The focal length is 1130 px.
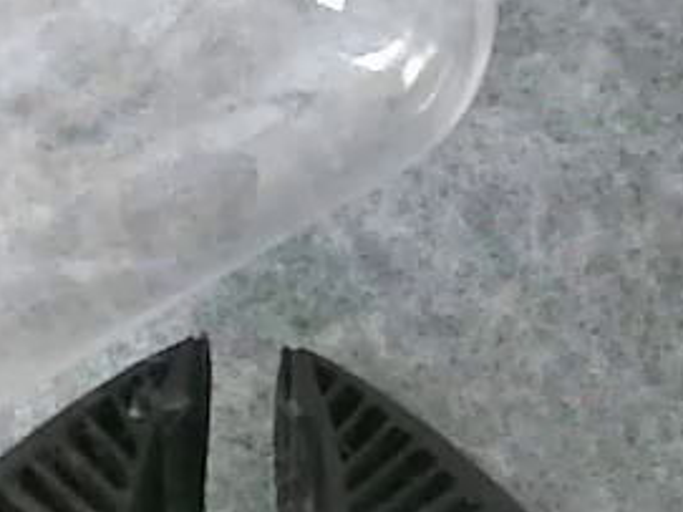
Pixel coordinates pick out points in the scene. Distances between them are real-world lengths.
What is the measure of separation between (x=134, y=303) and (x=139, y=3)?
3.7 cm

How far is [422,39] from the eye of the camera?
14.1cm

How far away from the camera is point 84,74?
0.448 feet

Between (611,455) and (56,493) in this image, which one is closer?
(56,493)

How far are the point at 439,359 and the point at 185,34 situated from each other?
0.051 meters

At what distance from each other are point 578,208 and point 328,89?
3.5 cm

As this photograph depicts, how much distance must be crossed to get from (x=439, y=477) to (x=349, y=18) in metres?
0.059

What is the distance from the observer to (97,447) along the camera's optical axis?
113 millimetres

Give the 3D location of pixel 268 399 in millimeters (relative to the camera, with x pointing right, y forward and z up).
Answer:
(-9, 141, -18)

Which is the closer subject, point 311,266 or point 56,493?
point 56,493

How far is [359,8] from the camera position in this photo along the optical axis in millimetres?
140

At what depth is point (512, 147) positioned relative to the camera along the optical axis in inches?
5.68

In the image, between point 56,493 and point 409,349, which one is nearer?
point 56,493

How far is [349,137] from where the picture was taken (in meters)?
0.143

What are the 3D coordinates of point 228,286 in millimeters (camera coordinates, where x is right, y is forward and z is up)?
(-14, 141, -4)

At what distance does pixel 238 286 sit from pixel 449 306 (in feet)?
0.087

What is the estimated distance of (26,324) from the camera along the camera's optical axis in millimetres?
137

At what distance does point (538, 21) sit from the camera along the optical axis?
14.5 centimetres

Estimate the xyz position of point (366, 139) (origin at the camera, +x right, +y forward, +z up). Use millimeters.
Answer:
(3, 143, 15)

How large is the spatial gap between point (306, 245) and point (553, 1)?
0.147 feet

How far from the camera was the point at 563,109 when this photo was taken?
14.5cm
